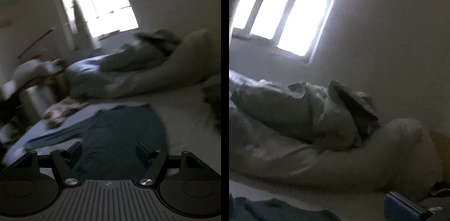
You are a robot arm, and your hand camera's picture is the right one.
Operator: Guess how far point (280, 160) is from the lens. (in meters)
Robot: About 0.787 m from the camera.
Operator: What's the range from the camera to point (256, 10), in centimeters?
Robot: Its depth is about 135.6 cm.
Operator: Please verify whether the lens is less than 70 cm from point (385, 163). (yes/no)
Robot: No
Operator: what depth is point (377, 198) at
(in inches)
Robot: I'd estimate 40.9 in.
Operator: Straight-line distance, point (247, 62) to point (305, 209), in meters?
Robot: That's roughly 0.954 m.
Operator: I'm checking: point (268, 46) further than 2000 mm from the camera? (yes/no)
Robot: No
